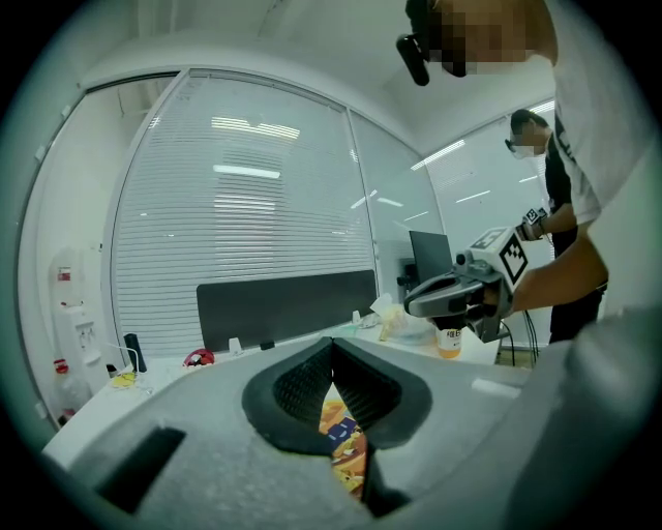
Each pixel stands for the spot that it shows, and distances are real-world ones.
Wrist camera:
point 295,306 distance from point 317,214: 44 cm
point 385,196 distance to camera: 106 cm
point 462,241 z-depth: 142 cm
farther target (point 204,353, point 200,273): Point 200,273
dist point 462,241 to point 222,289: 208 cm
distance camera to point 317,214: 75 cm
